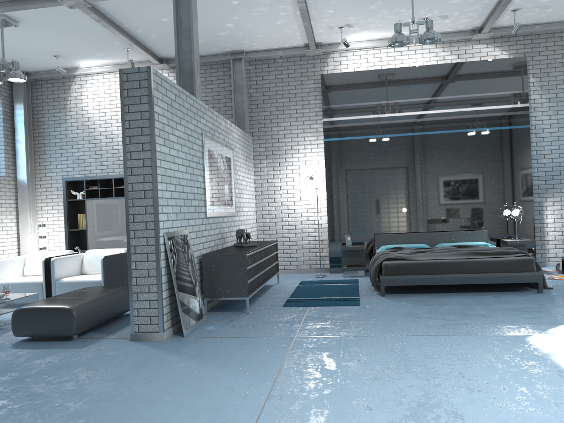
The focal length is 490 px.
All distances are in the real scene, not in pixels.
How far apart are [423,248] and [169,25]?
504 cm

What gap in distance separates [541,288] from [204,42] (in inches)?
244

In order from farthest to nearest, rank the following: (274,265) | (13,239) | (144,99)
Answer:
1. (13,239)
2. (274,265)
3. (144,99)

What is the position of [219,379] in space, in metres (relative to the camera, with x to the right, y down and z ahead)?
(-0.43, 1.14, 3.32)

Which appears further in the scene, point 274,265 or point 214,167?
point 274,265

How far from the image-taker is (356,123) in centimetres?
847

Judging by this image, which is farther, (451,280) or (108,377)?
(451,280)

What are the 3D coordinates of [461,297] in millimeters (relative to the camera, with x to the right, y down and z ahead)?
(2135, 1027, 5817)

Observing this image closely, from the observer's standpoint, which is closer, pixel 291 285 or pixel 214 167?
pixel 214 167

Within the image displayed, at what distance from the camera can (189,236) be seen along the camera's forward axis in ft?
17.1

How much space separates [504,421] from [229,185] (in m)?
5.13

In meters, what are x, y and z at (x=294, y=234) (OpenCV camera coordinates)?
(0.23, 0.42, 8.79)

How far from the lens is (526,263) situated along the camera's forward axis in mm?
5891

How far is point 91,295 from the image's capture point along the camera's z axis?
506cm

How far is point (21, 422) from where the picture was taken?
2.75 metres

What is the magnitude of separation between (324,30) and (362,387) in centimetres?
624

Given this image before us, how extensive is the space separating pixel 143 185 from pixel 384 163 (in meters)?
5.01

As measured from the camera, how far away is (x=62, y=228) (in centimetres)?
945

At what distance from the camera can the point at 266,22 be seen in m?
7.40

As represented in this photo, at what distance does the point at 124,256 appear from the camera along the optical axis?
265 inches

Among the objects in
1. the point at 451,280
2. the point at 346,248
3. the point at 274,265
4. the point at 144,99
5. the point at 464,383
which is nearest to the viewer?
the point at 464,383

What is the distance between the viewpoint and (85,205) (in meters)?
8.74

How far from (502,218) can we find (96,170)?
7382 millimetres
